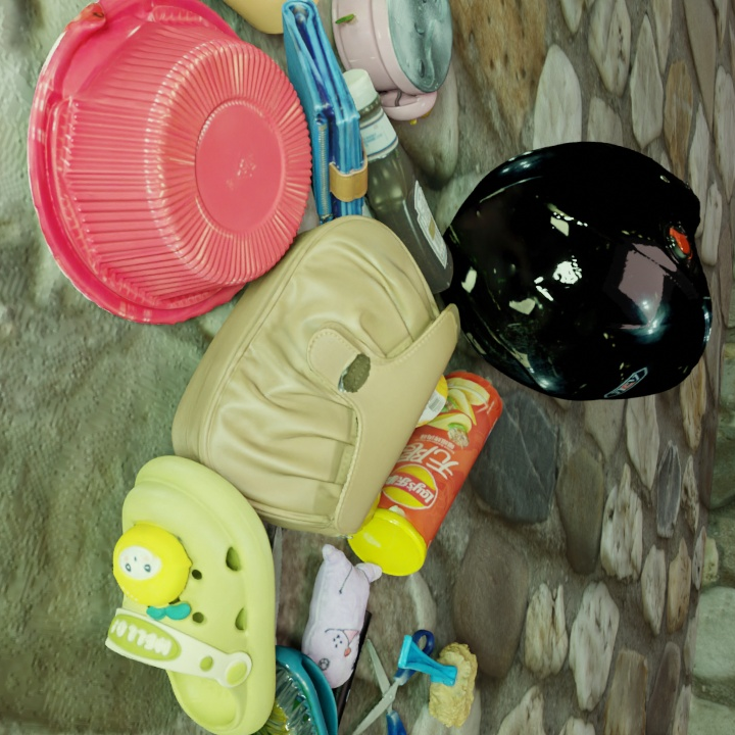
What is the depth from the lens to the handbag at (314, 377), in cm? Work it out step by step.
Opposite edges: (395, 234), (250, 503)
Actual size across the line of sight ≈ 19.8 cm
Size in pixels = sqrt((395 - 250)^2 + (503 - 234)^2) = 306 px
Focal length ≈ 940 px
Distance from the camera = focal length * actual size / size in pixels = 940 * 19.8 / 306 = 60.8 cm
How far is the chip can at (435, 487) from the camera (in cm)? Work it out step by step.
Opposite edges: (487, 379), (377, 565)
Actual size across the line of sight ≈ 19.5 cm
Size in pixels = sqrt((487 - 377)^2 + (565 - 379)^2) = 216 px
Distance from the camera = focal length * actual size / size in pixels = 940 * 19.5 / 216 = 84.9 cm
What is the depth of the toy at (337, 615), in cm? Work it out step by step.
Opposite edges: (367, 562), (330, 686)
Actual size across the line of sight ≈ 10.3 cm
Size in pixels = sqrt((367 - 330)^2 + (686 - 562)^2) = 129 px
Distance from the camera = focal length * actual size / size in pixels = 940 * 10.3 / 129 = 75.1 cm
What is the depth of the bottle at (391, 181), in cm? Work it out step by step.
Opposite edges: (343, 75), (442, 292)
Actual size across the line of sight ≈ 19.9 cm
Size in pixels = sqrt((442 - 343)^2 + (292 - 75)^2) = 239 px
Distance from the camera = focal length * actual size / size in pixels = 940 * 19.9 / 239 = 78.3 cm
